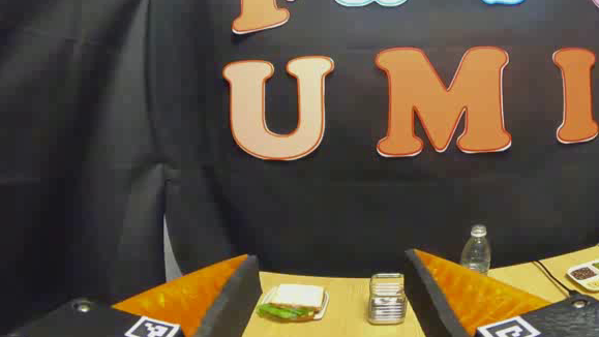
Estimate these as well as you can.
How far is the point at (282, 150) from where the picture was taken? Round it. approximately 0.93 meters
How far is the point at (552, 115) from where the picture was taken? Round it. approximately 0.72 meters
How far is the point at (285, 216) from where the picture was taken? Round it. approximately 0.97 meters
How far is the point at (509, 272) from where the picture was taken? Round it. approximately 0.71 meters
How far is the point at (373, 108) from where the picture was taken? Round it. approximately 0.84 meters
